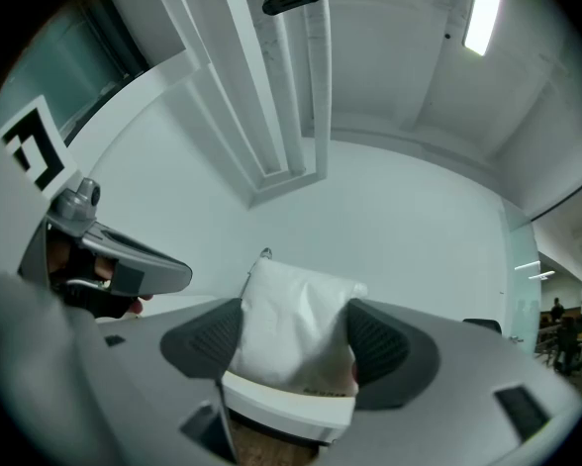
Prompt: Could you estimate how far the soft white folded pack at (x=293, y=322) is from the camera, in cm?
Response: Approx. 8.5 centimetres.

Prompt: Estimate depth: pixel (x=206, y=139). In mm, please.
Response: Approx. 647 millimetres.

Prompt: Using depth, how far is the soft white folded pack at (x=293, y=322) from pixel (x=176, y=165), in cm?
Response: Approx. 78.4 centimetres.

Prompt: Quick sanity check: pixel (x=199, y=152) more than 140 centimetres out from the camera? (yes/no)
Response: No.

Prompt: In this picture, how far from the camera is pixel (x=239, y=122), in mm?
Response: Approx. 806 millimetres.

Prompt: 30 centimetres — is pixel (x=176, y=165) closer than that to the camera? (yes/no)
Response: No.

